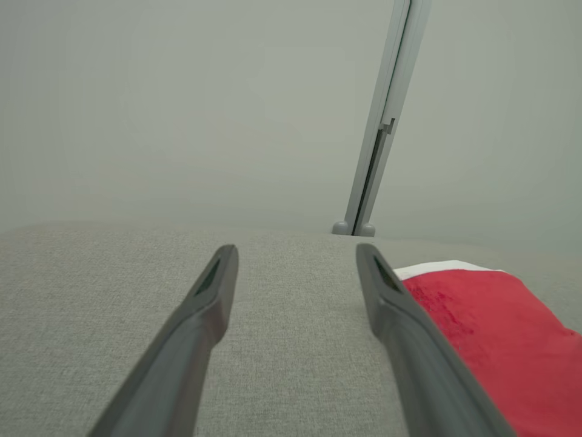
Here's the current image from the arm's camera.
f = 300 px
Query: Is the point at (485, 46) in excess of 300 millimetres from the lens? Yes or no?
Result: yes
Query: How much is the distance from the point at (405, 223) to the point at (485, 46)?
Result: 423 millimetres
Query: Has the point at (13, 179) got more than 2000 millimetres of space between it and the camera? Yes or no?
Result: no
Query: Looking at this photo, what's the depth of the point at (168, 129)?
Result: 650 millimetres
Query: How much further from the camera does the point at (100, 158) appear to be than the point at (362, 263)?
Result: 575 millimetres
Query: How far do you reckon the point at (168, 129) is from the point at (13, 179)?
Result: 384 millimetres
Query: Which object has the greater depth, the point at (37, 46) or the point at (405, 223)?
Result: the point at (405, 223)
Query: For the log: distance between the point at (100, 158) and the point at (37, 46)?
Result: 224 millimetres
